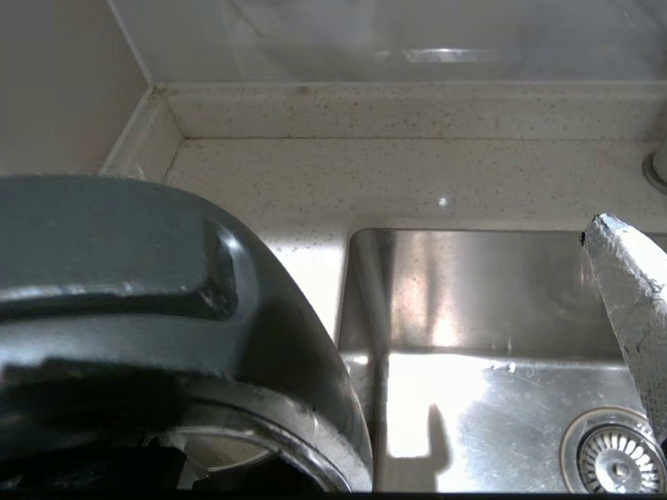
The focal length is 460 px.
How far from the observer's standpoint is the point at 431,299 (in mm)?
394

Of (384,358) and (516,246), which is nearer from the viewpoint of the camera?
(516,246)

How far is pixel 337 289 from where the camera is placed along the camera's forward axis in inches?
12.66

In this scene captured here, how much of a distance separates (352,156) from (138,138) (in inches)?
6.64

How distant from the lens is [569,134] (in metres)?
0.336

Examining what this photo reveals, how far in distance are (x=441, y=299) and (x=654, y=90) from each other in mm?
223

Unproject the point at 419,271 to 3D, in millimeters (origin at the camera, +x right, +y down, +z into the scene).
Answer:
(69, 17, 364)

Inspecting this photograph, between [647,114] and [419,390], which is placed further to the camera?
[419,390]

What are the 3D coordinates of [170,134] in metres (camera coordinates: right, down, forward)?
(-0.136, -0.097, 0.400)

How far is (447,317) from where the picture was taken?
16.37 inches

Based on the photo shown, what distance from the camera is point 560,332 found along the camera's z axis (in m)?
0.408

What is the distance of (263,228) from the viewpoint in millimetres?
350

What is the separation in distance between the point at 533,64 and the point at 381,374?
12.42 inches

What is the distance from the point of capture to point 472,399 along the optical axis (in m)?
0.453

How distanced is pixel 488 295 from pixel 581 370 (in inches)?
6.67

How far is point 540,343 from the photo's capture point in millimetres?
429

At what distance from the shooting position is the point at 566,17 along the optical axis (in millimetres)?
285

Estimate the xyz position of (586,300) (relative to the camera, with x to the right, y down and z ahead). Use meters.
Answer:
(0.208, 0.042, 0.362)

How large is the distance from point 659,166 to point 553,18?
129 mm

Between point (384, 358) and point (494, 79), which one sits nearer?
point (494, 79)
